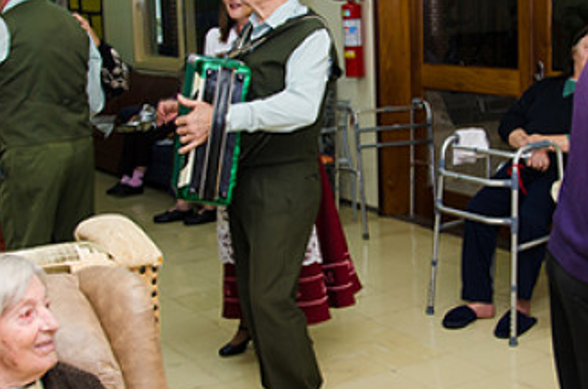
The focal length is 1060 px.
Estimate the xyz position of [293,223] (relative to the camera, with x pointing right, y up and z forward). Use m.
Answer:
(0.00, -0.09, 3.31)

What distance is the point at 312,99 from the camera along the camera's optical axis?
323cm

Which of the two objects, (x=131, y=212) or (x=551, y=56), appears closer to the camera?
(x=551, y=56)

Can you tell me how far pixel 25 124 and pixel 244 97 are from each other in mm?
1293

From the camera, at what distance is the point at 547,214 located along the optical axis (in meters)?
4.50

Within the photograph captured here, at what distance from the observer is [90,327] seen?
2.23 metres

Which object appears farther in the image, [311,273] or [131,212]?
[131,212]

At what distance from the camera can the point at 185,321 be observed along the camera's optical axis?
4.86m

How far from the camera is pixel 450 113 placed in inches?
254

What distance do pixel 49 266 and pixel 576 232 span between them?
1.19 meters

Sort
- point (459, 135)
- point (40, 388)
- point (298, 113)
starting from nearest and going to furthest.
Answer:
1. point (40, 388)
2. point (298, 113)
3. point (459, 135)

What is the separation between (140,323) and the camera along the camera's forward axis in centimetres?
225

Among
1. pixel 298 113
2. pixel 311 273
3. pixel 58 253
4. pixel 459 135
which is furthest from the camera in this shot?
pixel 459 135

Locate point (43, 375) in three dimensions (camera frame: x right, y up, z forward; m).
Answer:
(-0.47, -0.34, 2.04)

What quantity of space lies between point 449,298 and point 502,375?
1010mm

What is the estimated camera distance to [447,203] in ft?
21.3

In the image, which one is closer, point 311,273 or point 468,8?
point 311,273

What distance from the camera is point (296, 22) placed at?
3.28 meters

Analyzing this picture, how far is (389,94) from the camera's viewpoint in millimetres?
6734

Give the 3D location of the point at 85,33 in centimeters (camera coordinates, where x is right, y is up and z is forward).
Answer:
(-84, 65, 433)

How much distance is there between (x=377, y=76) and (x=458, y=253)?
1516 millimetres

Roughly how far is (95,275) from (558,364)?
1.11 m

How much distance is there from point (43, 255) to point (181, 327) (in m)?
2.36
